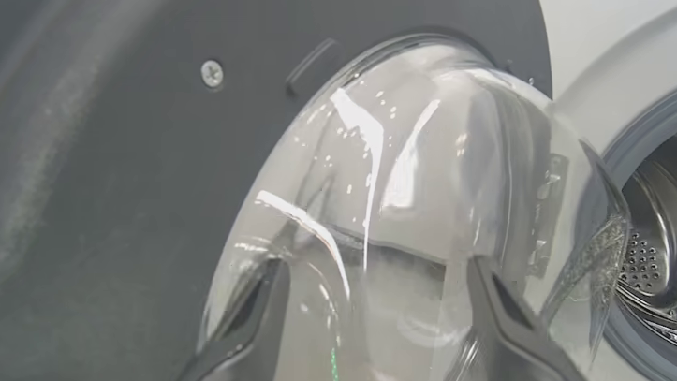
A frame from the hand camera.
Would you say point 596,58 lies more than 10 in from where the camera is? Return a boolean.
True
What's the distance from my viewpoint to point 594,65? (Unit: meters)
0.425 m.
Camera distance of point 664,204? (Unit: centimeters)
44.2 cm.
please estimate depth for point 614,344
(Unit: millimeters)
462 mm.
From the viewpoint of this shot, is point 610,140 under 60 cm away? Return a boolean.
True
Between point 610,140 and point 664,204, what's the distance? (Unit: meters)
0.094 m.
